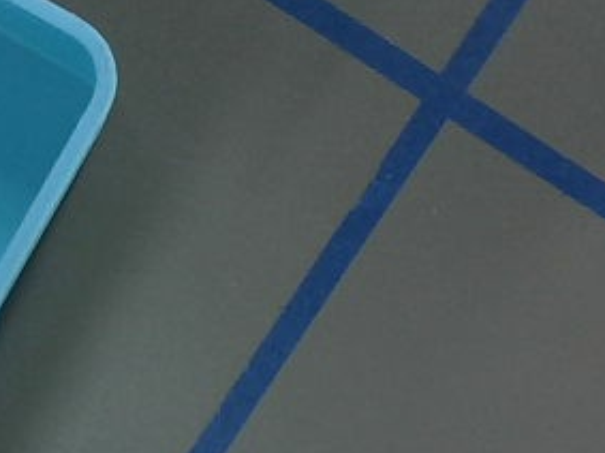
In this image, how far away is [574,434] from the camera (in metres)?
0.341

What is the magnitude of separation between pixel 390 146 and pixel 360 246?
0.034 metres

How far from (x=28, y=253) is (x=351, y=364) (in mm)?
112

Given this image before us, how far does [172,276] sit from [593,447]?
0.151 meters

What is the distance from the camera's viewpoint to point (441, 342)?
334mm

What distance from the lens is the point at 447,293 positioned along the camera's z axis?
33.4 cm

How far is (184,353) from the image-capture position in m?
0.325

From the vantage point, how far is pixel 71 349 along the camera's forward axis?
1.050 feet

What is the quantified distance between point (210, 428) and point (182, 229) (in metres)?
0.067

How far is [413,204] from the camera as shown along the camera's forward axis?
0.330 metres

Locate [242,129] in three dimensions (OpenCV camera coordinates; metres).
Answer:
(-0.020, -0.032, 0.322)

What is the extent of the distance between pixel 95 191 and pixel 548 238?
150 mm

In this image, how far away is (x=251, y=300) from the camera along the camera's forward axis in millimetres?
326

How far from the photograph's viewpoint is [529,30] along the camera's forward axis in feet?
1.086

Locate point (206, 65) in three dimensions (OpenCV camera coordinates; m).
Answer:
(-0.031, -0.053, 0.319)

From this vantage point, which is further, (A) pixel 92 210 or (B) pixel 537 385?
(B) pixel 537 385

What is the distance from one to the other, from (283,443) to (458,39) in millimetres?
145

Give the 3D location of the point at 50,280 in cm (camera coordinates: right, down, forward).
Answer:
(-8.3, 1.8, 31.8)

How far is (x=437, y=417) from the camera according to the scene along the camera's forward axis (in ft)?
1.102
